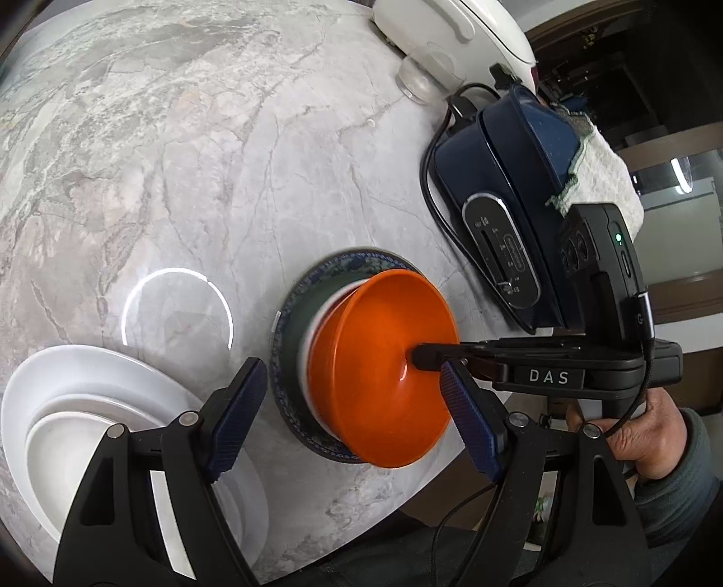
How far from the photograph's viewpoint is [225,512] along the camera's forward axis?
124 millimetres

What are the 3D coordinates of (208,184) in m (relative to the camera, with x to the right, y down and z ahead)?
(-0.110, -0.081, 0.181)

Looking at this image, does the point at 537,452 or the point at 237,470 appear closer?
the point at 537,452

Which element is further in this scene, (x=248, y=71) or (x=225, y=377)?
(x=248, y=71)

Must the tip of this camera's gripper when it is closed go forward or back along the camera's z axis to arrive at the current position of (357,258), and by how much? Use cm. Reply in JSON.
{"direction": "forward", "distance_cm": 5.5}

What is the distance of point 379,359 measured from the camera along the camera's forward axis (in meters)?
0.188

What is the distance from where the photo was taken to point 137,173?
0.492 feet

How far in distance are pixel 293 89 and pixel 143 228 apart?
20.3cm

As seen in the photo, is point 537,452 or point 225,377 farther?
point 225,377

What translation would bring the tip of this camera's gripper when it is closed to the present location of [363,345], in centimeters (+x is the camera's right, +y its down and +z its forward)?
(0.7, 0.1, 5.4)

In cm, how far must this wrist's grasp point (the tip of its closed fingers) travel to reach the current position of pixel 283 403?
4.9

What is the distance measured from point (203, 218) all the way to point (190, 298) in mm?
58

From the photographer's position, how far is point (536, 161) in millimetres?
199

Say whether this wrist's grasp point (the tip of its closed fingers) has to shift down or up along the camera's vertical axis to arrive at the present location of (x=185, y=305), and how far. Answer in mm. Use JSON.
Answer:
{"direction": "up", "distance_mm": 25}

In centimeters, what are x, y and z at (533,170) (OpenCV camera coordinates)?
(17.2, -11.5, 20.7)

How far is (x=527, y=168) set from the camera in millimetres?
212

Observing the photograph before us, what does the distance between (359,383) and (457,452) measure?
213mm

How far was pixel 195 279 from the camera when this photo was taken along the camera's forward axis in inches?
6.74

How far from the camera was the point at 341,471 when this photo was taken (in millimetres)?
206

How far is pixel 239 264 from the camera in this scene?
0.622ft

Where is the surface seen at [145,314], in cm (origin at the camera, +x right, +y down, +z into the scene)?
(-13.8, 1.6, 14.8)

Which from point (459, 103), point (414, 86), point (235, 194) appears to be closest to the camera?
point (235, 194)

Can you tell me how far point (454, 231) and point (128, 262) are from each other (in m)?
0.314

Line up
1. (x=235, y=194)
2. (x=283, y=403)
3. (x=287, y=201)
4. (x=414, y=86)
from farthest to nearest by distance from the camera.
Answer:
(x=414, y=86), (x=287, y=201), (x=235, y=194), (x=283, y=403)

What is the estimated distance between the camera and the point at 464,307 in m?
0.318

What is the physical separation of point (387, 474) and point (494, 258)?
0.863ft

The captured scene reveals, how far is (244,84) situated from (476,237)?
0.982 ft
